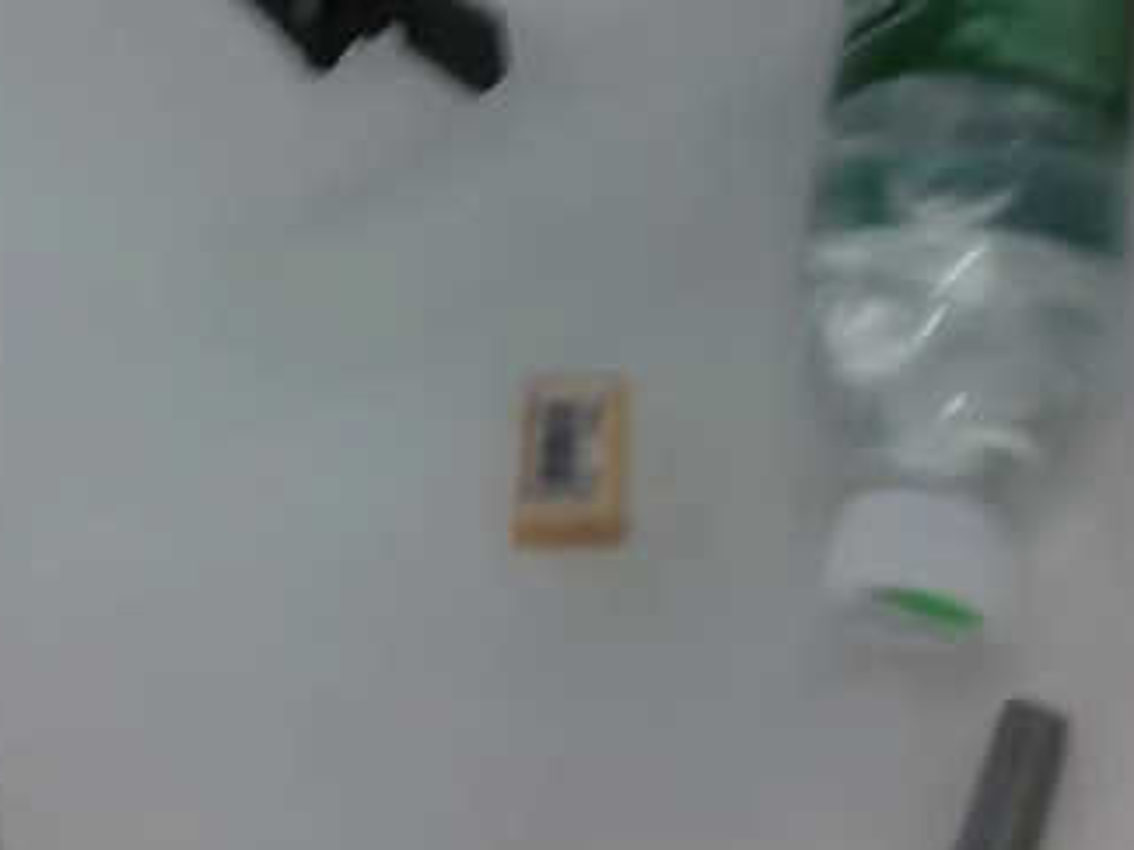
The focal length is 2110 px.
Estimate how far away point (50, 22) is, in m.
0.54
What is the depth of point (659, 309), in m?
0.45
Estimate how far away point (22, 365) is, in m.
0.48
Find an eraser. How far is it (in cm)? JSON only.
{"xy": [572, 484], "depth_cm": 41.4}
